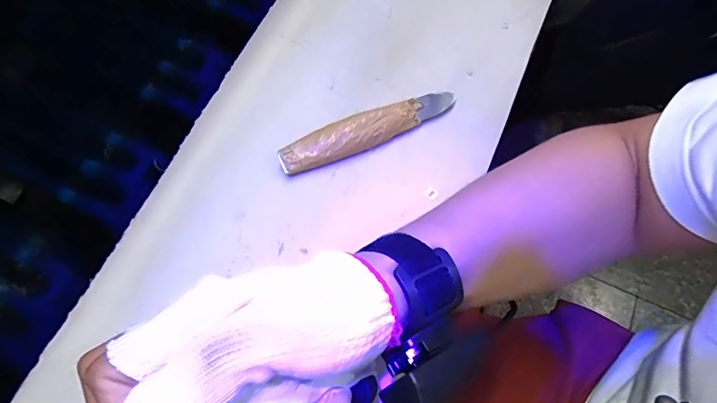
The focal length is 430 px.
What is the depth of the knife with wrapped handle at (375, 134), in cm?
38.5
